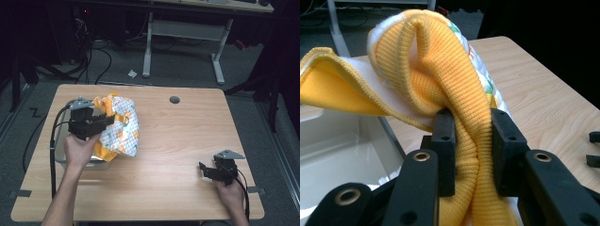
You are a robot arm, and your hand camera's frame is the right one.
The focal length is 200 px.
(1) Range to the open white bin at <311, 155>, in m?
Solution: 0.269 m.
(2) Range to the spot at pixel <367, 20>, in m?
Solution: 1.727 m.
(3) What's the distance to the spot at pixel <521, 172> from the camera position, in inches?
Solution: 3.0 in.
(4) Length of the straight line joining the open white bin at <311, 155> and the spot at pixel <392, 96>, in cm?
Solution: 23.0 cm.
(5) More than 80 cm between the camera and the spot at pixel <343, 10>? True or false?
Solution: True.
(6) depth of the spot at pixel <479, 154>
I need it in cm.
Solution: 9.2 cm.
